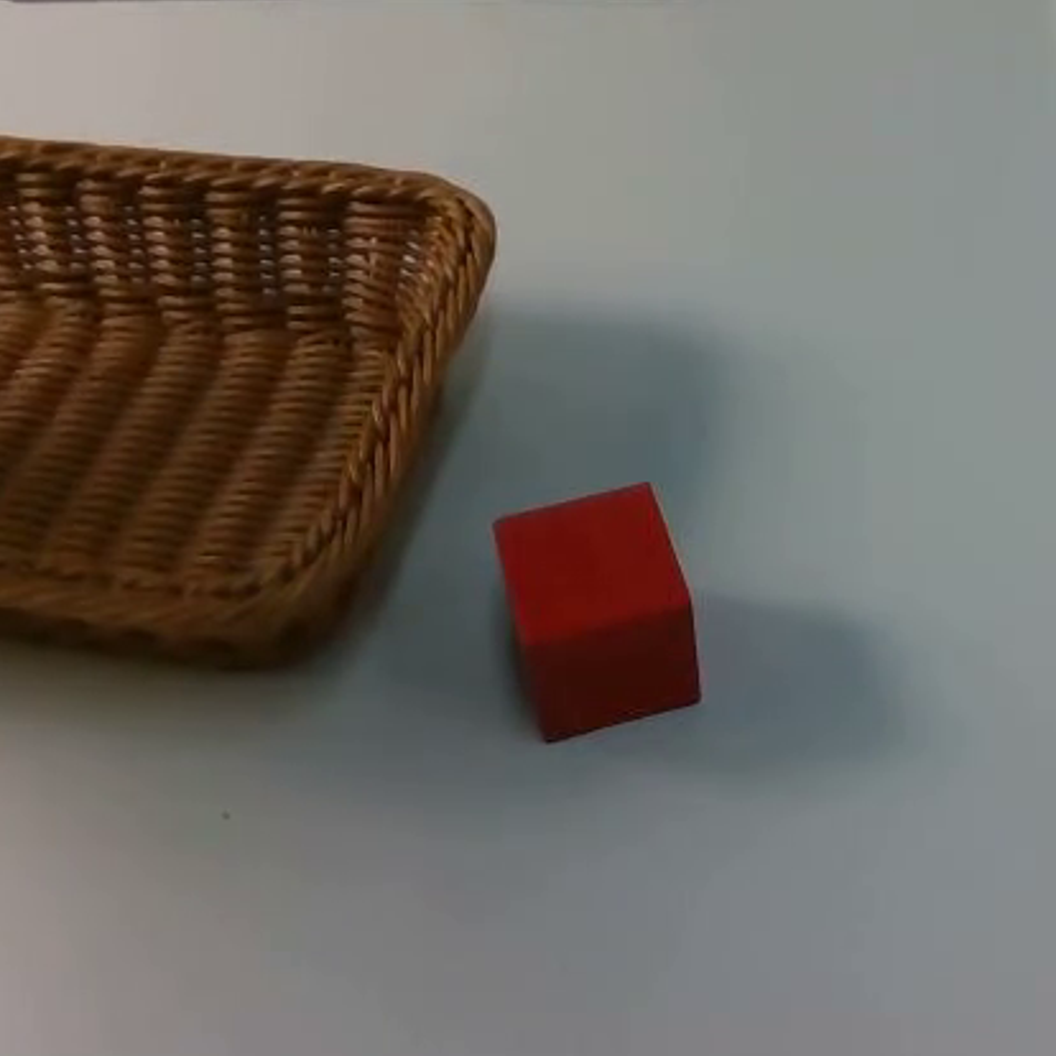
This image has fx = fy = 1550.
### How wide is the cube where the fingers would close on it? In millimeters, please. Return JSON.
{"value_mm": 52}

